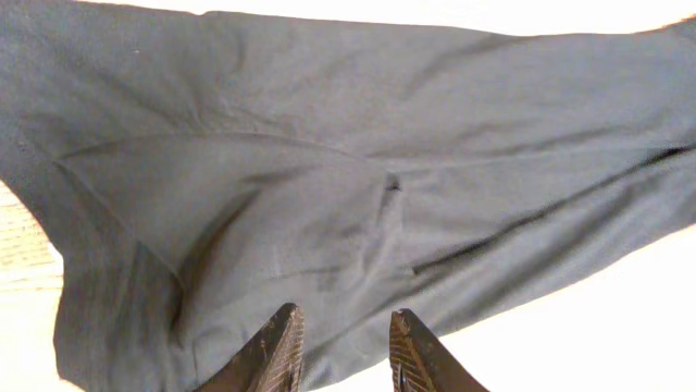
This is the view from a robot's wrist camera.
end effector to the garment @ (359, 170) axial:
174 mm
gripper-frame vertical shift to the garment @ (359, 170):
26 mm down
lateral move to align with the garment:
8 mm to the right
